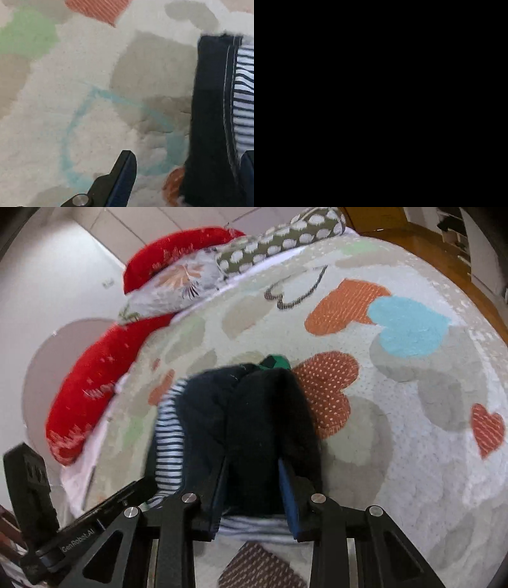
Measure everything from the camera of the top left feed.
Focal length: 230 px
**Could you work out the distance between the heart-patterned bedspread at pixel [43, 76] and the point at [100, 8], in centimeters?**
Just about 11.2 centimeters.

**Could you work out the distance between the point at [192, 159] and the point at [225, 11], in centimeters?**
Just about 22.5 centimeters.

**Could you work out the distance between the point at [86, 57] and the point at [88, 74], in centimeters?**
Just about 2.2 centimeters.

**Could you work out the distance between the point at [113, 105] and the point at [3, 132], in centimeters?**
Just about 10.2 centimeters.

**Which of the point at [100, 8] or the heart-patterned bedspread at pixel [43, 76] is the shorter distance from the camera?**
The heart-patterned bedspread at pixel [43, 76].

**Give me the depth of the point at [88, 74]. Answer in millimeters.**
It's about 207 millimeters away.

